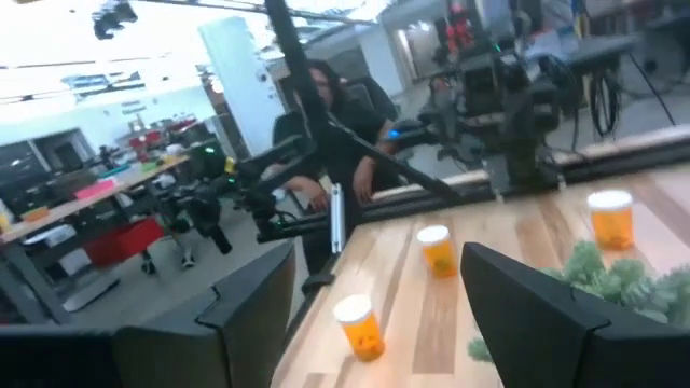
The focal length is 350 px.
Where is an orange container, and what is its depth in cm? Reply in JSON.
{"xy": [353, 312], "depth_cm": 40.9}
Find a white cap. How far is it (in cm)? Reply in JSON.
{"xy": [609, 199], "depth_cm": 43.2}
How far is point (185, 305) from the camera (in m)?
0.07
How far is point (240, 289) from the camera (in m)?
0.07
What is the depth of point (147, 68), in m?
4.72
